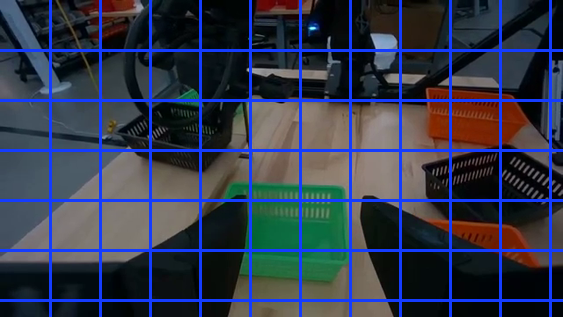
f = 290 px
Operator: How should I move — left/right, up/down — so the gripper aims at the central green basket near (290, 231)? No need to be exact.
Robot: left: 0 centimetres, down: 16 centimetres
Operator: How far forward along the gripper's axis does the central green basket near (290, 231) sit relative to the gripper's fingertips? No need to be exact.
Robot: about 23 centimetres
